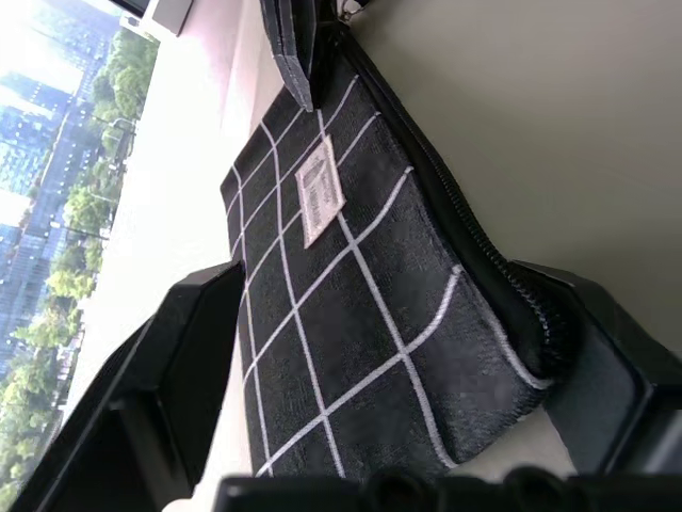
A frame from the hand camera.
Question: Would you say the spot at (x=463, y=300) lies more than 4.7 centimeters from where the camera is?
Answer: yes

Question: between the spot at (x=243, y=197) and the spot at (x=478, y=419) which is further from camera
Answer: That's the spot at (x=243, y=197).

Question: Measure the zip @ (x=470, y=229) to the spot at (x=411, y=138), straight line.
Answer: 4.3 centimeters

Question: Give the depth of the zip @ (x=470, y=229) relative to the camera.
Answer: Somewhere near 10.0 centimeters.

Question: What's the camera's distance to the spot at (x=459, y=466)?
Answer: About 9.2 centimeters from the camera.

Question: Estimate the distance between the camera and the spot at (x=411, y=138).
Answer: Somewhere near 12.9 centimeters.

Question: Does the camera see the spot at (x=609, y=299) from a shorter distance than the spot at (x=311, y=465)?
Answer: yes

